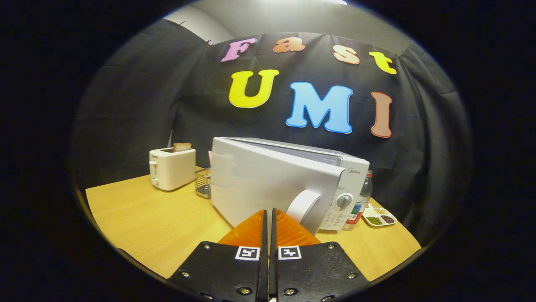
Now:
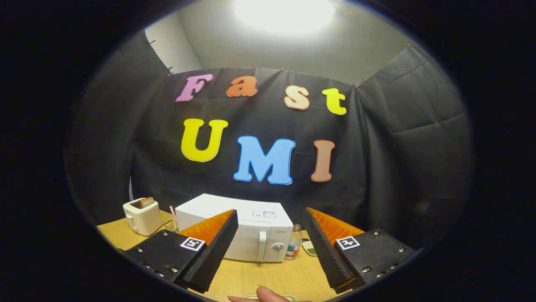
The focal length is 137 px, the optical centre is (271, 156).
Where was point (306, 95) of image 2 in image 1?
[355, 54]
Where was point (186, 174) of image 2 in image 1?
[233, 123]
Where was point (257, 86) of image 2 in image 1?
[303, 43]
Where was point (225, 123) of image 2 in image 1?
[276, 71]
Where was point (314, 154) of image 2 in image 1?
[373, 105]
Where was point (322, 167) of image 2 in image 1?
[381, 121]
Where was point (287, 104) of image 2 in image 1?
[338, 58]
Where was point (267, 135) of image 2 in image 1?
[321, 83]
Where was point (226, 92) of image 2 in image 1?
[273, 49]
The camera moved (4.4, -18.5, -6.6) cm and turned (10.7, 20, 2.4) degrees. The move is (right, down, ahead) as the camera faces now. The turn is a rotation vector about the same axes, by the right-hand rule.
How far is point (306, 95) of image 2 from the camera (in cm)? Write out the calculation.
Match in image 1: (355, 54)
Lens distortion: too large to triangulate
Depth ~ 82.7 cm
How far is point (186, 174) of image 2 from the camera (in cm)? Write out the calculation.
Match in image 1: (233, 123)
Lens distortion: too large to triangulate
Depth ~ 68.0 cm
